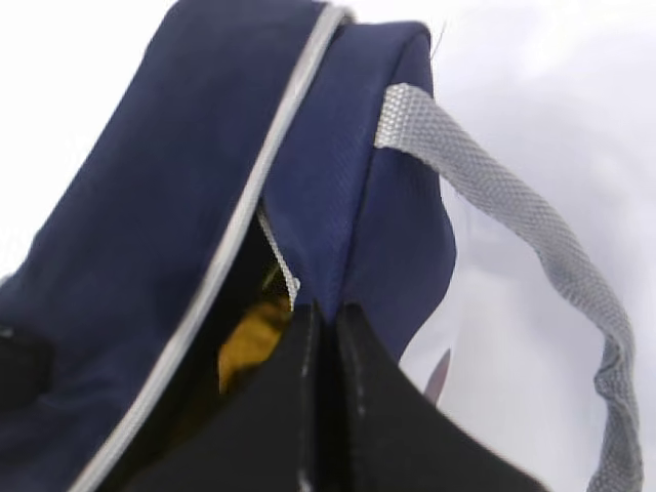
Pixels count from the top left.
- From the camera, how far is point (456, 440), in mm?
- ~67 millimetres
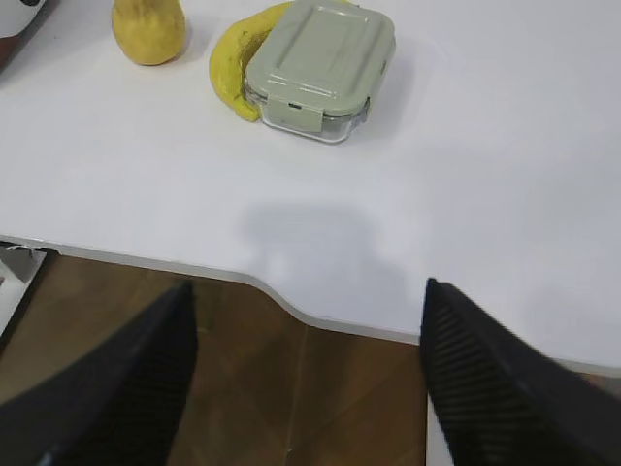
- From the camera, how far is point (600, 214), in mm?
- ~385 millimetres
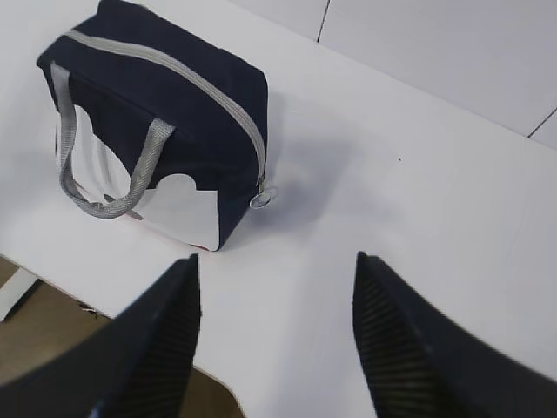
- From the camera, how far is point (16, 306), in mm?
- ~1254 millimetres
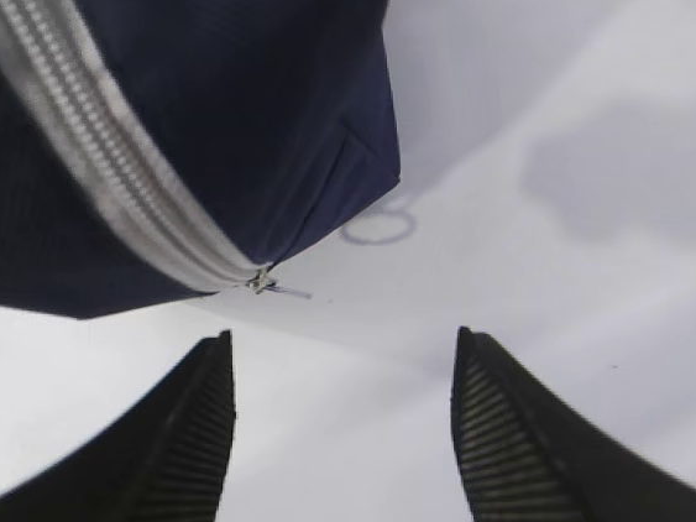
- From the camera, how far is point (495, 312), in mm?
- ~296 millimetres
